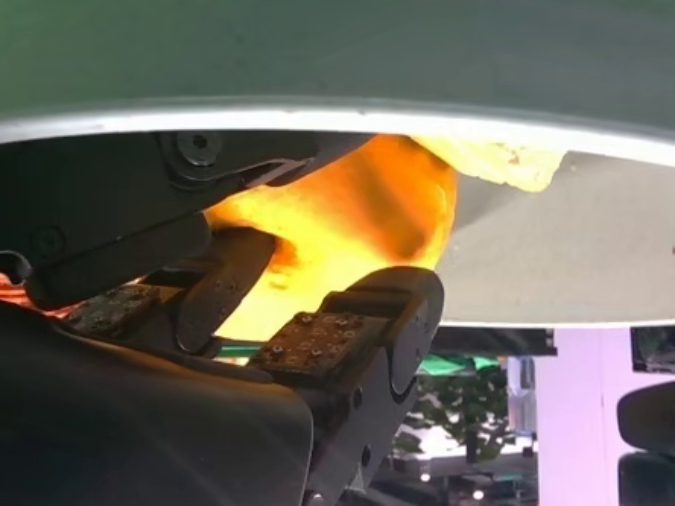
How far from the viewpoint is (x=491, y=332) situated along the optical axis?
110.6 centimetres

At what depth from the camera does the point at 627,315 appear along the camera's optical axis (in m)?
0.162

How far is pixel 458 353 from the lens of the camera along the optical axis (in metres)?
1.072

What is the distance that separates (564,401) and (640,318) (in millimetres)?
2664

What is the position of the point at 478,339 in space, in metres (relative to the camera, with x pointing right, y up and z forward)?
(0.256, -0.158, 1.092)

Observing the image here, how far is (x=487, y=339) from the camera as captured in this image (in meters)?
1.101

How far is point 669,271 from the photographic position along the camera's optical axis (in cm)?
15.4

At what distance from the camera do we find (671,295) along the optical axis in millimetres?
155

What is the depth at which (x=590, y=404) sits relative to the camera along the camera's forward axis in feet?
8.139

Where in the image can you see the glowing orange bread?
(344,227)

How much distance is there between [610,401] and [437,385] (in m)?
2.197

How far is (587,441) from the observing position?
2.463 meters

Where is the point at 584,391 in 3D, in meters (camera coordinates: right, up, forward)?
(1.037, -0.581, 2.513)
